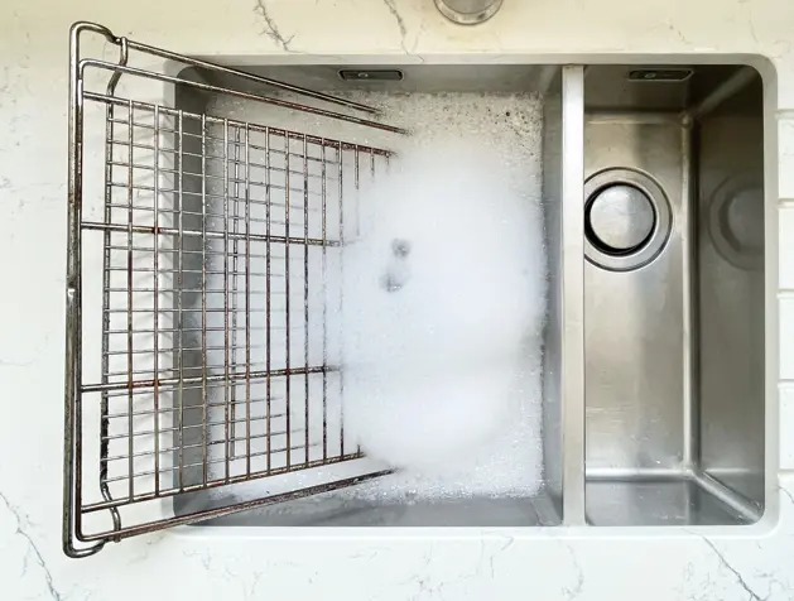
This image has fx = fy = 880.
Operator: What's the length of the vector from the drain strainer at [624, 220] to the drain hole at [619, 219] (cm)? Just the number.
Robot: 0.6
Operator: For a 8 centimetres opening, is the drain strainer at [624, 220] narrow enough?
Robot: nope
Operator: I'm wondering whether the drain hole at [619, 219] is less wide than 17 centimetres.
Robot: yep
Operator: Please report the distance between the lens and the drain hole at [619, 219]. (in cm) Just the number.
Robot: 96.7
